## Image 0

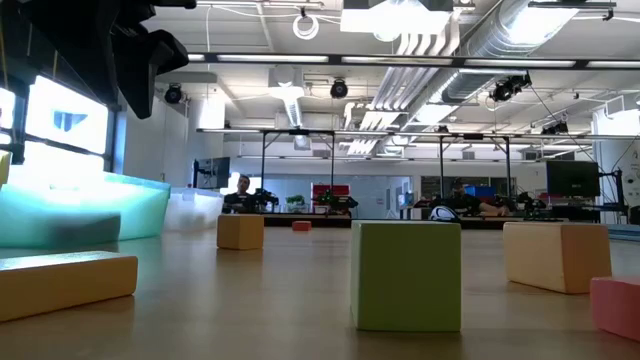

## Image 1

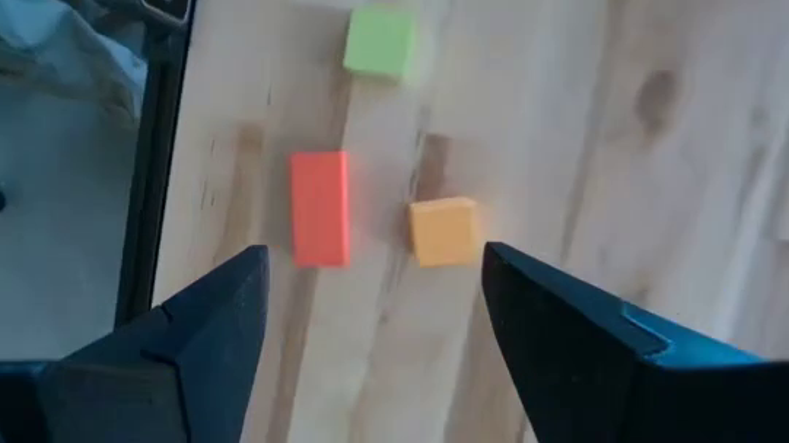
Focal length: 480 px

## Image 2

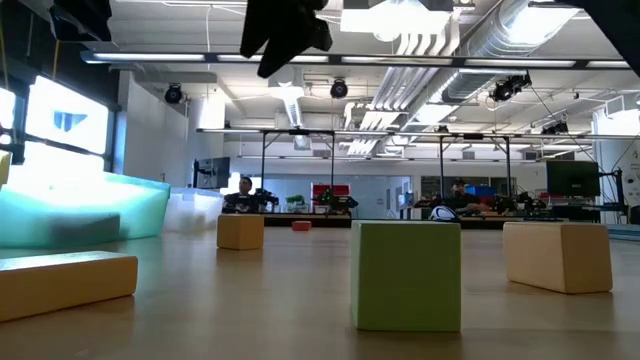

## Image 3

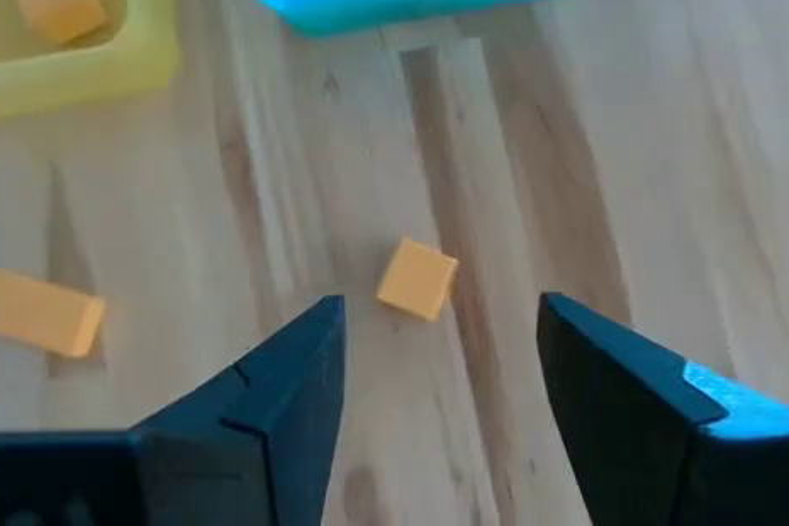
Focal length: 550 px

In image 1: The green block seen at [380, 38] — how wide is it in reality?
approximately 3.2 cm

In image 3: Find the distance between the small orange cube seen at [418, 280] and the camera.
approximately 25.5 cm

